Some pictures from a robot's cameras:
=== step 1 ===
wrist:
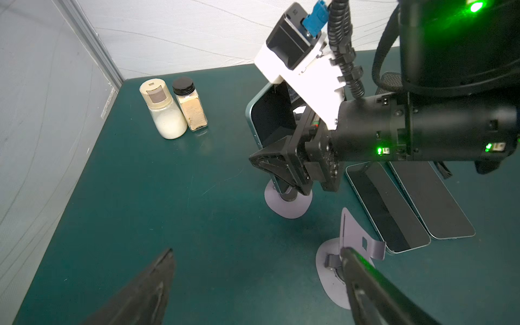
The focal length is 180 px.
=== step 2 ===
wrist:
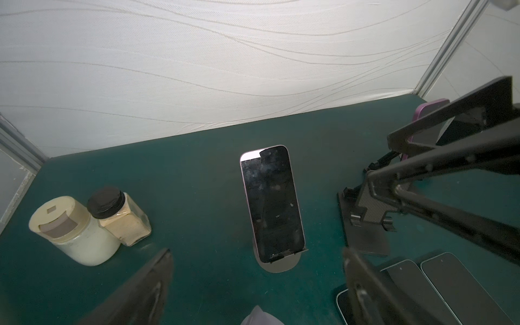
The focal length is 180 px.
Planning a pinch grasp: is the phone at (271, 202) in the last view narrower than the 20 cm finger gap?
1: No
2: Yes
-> 2: Yes
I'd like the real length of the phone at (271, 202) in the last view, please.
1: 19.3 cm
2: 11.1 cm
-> 1: 19.3 cm
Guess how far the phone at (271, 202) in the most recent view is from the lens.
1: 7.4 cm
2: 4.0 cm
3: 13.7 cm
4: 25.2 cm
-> 4: 25.2 cm
